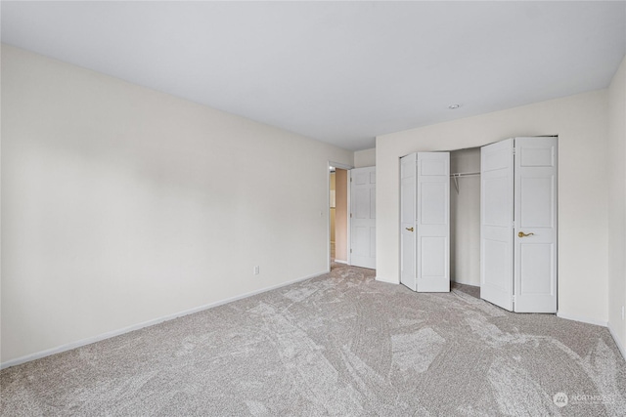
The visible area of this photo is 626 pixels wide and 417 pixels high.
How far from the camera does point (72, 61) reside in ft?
7.74

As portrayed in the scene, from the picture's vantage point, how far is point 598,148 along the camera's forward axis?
9.52 ft

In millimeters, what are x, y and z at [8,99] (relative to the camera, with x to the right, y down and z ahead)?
(-2363, -850, 2111)

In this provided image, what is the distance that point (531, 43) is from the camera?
2086 mm

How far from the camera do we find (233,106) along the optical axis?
3393 mm

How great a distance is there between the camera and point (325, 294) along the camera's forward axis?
12.9 feet

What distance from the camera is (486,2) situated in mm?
1677

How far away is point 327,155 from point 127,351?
4.10 metres

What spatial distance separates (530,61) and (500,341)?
252cm

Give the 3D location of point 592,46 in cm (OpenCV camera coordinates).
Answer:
(219, -127, 213)

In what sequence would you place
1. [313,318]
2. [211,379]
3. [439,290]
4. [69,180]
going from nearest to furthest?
[211,379], [69,180], [313,318], [439,290]

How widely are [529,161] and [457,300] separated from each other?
6.38 feet

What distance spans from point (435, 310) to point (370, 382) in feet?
5.76

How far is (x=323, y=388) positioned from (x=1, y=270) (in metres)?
2.59

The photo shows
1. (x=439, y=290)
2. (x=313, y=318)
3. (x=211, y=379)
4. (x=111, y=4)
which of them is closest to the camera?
(x=111, y=4)

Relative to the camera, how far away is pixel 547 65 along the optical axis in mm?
2422

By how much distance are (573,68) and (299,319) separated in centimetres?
360

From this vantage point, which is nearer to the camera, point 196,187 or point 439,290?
point 196,187

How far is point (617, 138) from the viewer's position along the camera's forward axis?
2520mm

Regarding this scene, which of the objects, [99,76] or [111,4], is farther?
[99,76]

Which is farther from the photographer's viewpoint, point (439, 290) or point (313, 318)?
point (439, 290)

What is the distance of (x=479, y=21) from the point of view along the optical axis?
1847 millimetres

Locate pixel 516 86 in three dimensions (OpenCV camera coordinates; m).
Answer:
(2.11, -1.27, 2.82)
